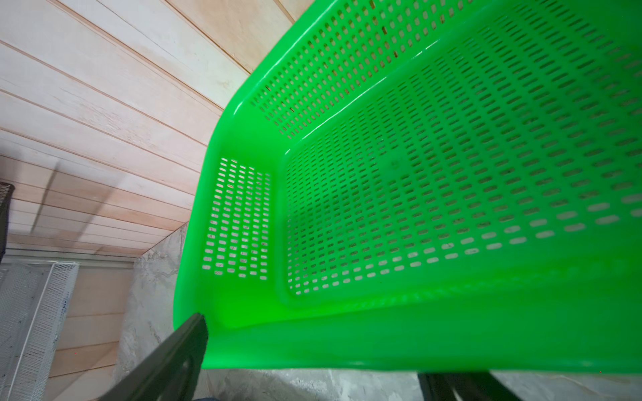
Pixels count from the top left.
**Question:** How far would my fingertips travel in a straight line to get to the green basket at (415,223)?
Options: 215 mm | 119 mm | 36 mm | 66 mm
**Answer:** 119 mm

